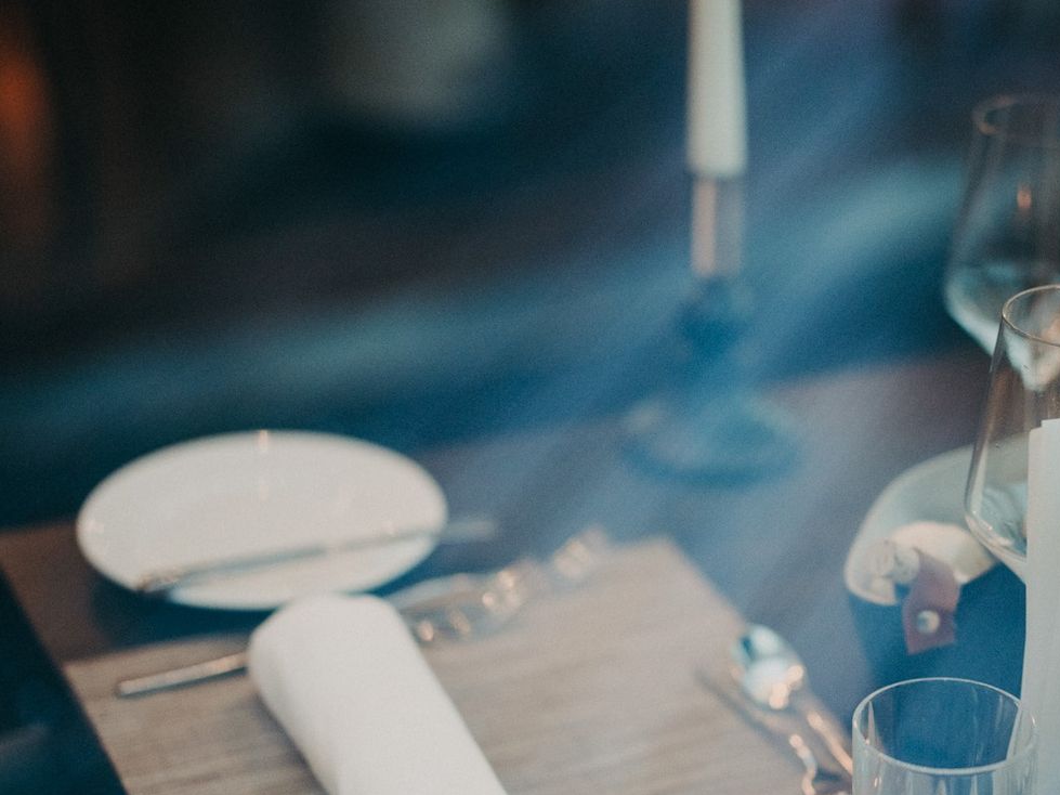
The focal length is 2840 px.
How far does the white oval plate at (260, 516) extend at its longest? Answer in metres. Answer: I'd guess 0.179 m.
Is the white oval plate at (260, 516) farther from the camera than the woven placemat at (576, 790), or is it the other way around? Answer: I think the white oval plate.
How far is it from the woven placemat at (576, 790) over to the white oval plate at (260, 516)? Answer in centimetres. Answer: My estimate is 31.4 cm.
